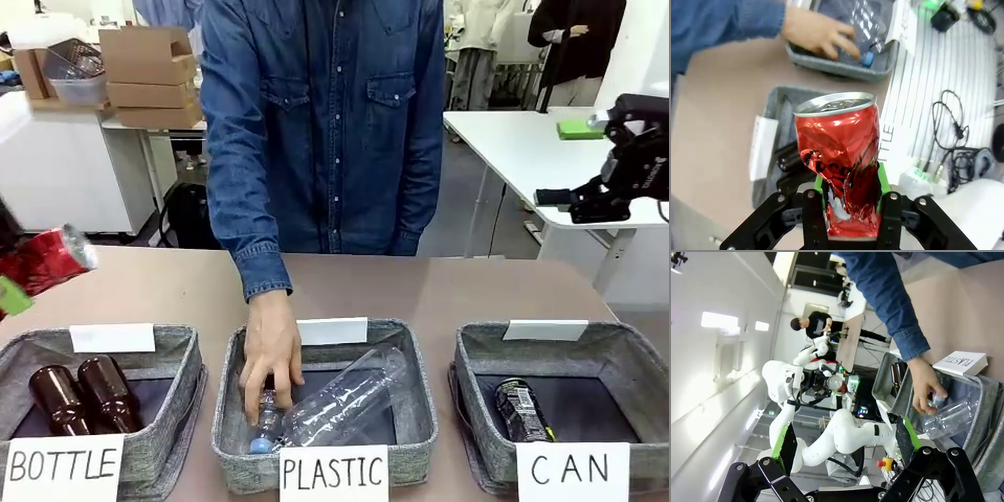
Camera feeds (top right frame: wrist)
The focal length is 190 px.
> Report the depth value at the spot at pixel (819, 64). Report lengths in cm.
36.2 cm.
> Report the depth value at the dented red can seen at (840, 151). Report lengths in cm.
10.7 cm.
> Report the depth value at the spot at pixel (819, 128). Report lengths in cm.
10.4 cm.
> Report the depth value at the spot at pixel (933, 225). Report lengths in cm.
8.3 cm.
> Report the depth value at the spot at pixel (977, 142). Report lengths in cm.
57.8 cm.
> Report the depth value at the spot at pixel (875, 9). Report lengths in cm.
43.6 cm.
